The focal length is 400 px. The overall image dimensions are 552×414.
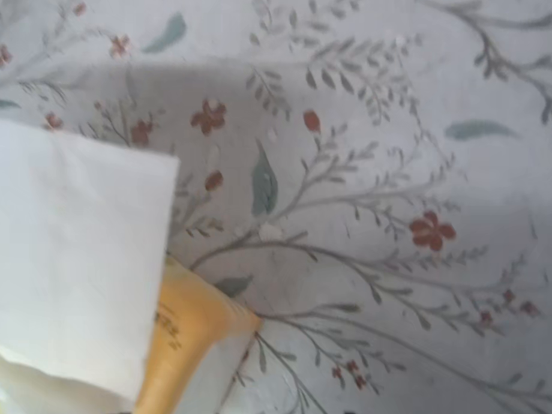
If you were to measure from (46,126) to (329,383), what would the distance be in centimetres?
18.8

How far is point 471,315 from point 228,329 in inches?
3.37

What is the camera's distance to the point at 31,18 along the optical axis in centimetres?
22.8

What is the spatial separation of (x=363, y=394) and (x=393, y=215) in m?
0.064

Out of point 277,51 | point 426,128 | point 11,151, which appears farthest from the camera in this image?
point 277,51

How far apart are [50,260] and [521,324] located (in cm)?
15.2

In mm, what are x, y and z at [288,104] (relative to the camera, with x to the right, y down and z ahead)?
(4, -42, 180)

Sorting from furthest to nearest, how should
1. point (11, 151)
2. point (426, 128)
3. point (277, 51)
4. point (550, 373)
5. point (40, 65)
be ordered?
point (40, 65), point (277, 51), point (426, 128), point (550, 373), point (11, 151)

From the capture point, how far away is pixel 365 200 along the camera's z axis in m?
0.165

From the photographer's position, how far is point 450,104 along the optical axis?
16.4 cm

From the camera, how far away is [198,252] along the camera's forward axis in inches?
6.95

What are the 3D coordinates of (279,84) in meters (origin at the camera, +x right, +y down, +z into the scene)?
(0.001, -0.051, 0.182)

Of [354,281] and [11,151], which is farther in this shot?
[354,281]

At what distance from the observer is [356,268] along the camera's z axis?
0.527 feet

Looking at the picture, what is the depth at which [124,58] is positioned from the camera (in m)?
0.206

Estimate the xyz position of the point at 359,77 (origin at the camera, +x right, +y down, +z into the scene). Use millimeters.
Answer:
(34, -51, 175)

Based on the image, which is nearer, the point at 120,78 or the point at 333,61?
the point at 333,61

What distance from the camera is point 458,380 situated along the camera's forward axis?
5.76 inches

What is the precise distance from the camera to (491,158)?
0.517 feet

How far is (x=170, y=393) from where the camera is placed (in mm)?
114

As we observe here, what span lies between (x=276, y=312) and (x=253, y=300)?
1.1cm

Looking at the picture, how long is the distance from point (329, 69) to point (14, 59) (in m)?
0.187
